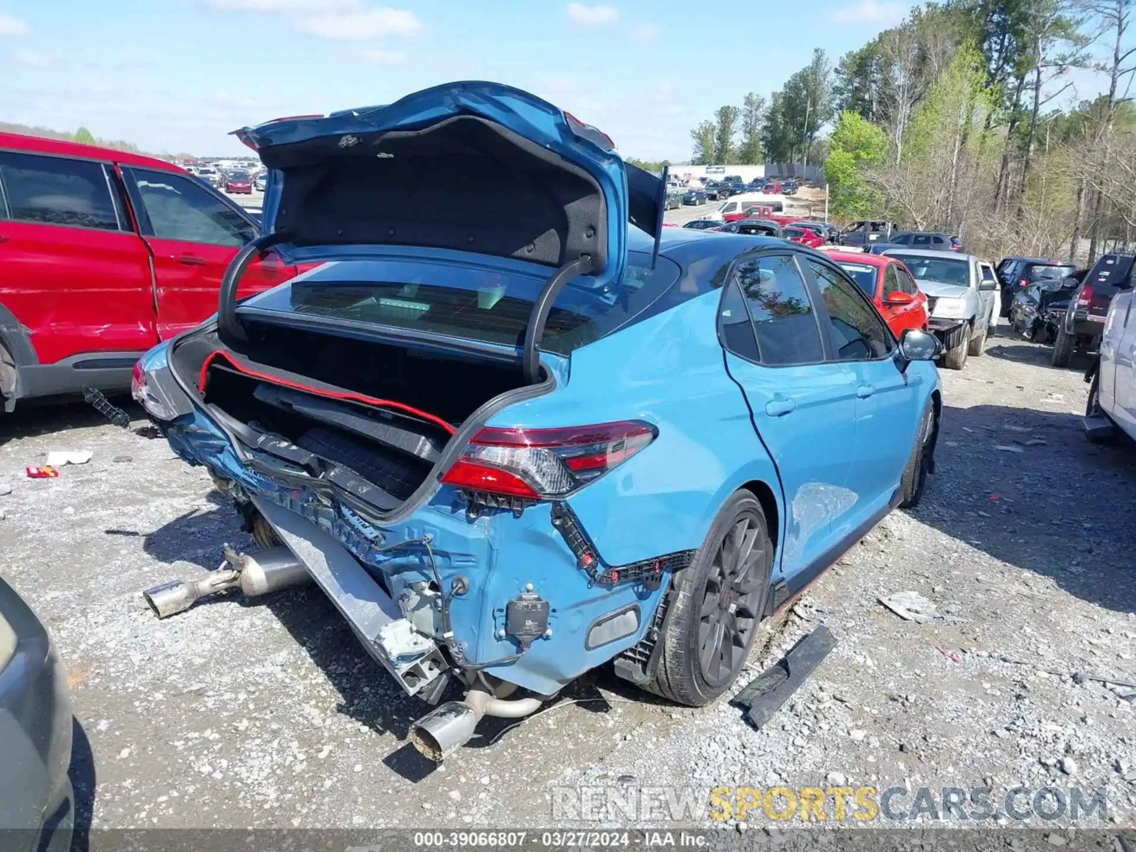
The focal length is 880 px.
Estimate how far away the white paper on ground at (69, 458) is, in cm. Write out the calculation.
Edges: (46, 459), (90, 459)
Actual size ≈ 30.7 cm
Size in the image = 90 - 46 = 44 px
Depth = focal length · actual size / size in the image = 880 · 30.7 / 44 = 614.0 cm
